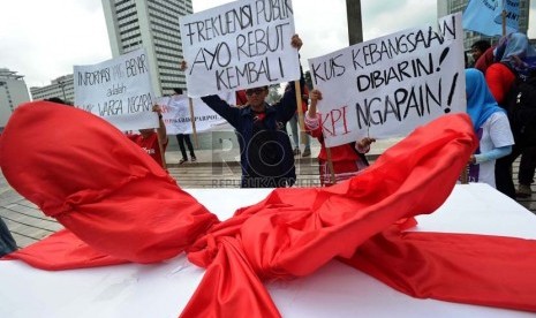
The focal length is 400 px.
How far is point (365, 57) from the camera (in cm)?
263.0
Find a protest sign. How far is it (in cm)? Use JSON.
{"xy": [391, 83], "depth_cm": 257.6}
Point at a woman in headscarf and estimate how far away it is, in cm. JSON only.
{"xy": [485, 128], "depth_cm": 272.1}
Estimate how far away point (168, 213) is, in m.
1.701
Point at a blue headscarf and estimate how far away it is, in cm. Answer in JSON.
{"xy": [478, 98], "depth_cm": 275.3}
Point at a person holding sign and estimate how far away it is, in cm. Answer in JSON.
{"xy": [262, 134], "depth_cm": 296.5}
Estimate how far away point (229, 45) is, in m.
3.077
